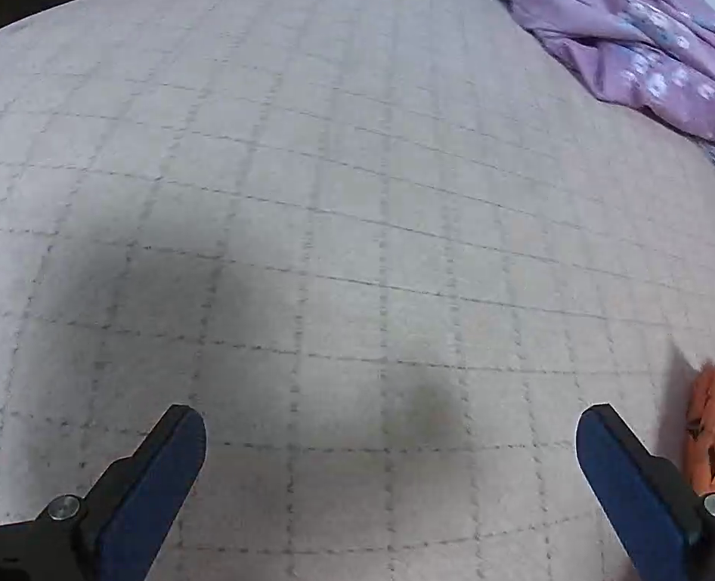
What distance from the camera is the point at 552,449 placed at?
180 mm

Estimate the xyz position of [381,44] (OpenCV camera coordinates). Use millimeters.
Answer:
(16, -189, 321)

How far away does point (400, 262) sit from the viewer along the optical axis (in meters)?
0.206

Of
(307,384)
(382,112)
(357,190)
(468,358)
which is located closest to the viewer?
(307,384)

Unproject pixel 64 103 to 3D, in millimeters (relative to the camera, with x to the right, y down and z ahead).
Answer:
(-153, -94, 190)

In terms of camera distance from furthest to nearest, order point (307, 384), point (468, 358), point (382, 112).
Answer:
point (382, 112), point (468, 358), point (307, 384)

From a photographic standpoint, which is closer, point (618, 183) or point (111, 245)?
point (111, 245)

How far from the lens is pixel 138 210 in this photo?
0.173 metres

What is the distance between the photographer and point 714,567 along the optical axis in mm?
46

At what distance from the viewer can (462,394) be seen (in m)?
0.180

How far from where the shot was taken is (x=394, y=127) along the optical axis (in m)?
0.264

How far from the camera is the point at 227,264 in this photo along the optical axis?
174 mm

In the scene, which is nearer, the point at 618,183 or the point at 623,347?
the point at 623,347

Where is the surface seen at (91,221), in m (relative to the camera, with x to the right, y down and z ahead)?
(-0.107, -0.027, 0.163)

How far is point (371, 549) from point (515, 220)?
19.5 centimetres

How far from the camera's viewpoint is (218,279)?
17.0 centimetres

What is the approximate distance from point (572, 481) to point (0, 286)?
9.59 inches

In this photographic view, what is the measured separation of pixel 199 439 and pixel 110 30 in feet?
0.875

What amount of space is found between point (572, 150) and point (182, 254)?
1.018ft

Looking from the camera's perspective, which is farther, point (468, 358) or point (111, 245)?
point (468, 358)

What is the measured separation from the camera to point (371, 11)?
0.351m

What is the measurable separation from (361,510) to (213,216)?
12.7 centimetres

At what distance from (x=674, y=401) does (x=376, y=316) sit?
194 millimetres
